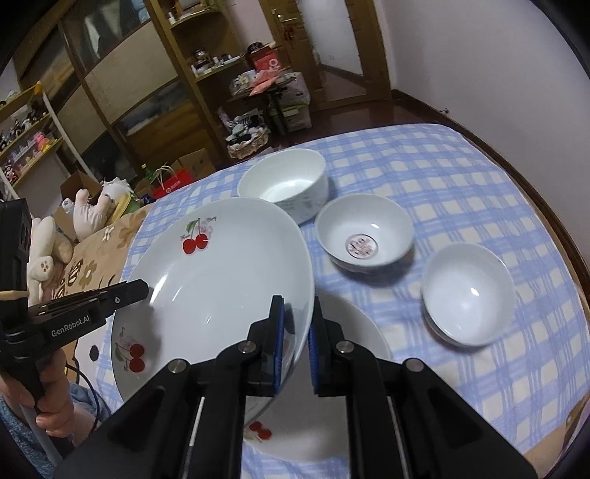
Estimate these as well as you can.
Question: What's the distance from my viewpoint to the point at (458, 183) in cm? Roughly is fine.
Answer: 30 centimeters

Question: Camera-to-point at (462, 181) range in cm? Roughly is fine.
Answer: 30 centimeters

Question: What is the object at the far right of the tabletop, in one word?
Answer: Bowl

Question: How far away from the viewer does the straight-walled white bowl at (288, 184) sit in cm? Roughly is fine.
Answer: 43 centimeters

Question: checking depth order, the plain white bowl at (467, 291) or the blue checked cloth at (461, 184) nearer the camera?
Answer: the plain white bowl

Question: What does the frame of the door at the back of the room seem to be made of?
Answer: It seems to be made of wood.

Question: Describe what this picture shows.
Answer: A gripper holds a white oval dish with a cherry design above a table set with white dishes, in a room with shelves and a door in the background.

